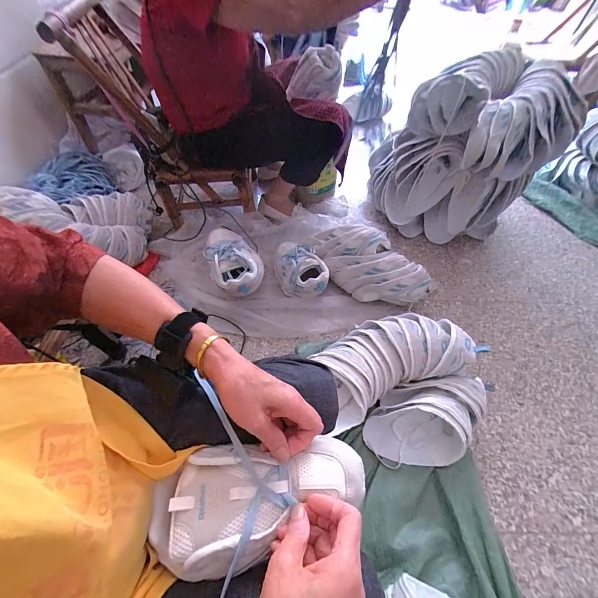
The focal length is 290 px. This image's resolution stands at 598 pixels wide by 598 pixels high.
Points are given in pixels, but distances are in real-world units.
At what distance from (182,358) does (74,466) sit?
4.70 inches

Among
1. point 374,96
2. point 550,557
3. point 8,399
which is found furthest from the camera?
point 374,96

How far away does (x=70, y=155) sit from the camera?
1.047 m

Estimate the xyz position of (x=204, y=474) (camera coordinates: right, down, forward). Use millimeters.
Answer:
(-100, 184, 302)

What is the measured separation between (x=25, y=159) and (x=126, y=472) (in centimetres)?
131.2

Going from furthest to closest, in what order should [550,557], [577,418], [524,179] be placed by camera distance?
[524,179] > [577,418] > [550,557]

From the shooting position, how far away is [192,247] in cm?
103.2

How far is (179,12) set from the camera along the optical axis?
58.3cm

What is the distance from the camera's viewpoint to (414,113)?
3.061 feet

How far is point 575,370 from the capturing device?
2.812 feet

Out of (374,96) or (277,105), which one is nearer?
(277,105)

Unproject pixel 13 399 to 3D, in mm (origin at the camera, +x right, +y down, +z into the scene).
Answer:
(-204, 72, 206)

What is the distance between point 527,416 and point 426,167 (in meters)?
0.823

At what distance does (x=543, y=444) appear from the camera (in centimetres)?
73.3

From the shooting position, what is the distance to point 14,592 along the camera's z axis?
0.162m

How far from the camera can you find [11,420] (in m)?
0.200

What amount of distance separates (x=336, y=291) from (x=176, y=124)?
681mm

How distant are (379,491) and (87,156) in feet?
4.646

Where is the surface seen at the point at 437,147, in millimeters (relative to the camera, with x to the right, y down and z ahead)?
(463, -508, 967)

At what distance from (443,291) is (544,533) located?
2.158 ft

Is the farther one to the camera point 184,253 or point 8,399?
point 184,253

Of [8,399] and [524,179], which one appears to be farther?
[524,179]

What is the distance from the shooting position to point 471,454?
71.3 cm
